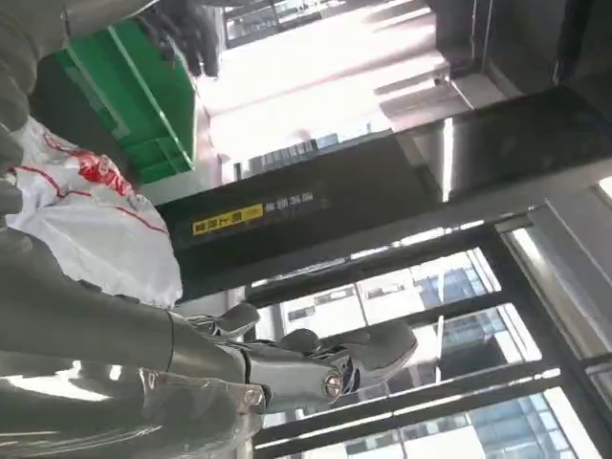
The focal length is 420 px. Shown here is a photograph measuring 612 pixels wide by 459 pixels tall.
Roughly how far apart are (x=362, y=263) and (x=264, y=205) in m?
3.566

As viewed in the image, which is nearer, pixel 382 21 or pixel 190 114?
pixel 190 114

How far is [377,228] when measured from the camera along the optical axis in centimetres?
45.3

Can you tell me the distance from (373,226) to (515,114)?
0.751ft

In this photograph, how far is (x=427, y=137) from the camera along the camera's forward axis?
0.511m

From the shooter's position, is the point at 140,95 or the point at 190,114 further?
the point at 190,114

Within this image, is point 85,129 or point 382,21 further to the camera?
point 382,21

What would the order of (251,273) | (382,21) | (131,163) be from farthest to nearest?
(382,21) → (131,163) → (251,273)

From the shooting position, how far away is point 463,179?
0.459m

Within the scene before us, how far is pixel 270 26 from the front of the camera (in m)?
3.812

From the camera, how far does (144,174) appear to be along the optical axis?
27.54 inches

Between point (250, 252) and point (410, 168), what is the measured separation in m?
0.212

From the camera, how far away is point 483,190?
1.456 feet

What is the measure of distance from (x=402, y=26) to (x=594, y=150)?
3.771 metres

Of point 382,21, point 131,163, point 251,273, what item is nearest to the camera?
point 251,273

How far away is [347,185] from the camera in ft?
1.633

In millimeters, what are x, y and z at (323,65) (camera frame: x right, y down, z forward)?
(162, -1502, 3790)

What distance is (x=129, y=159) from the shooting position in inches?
26.42

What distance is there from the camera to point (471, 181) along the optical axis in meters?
0.455

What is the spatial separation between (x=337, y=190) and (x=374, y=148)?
0.079m

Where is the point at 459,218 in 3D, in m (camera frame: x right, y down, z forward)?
(0.170, -0.012, 0.458)

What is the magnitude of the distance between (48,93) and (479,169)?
0.518 m

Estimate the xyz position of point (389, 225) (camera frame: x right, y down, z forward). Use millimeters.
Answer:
(91, -5, 453)
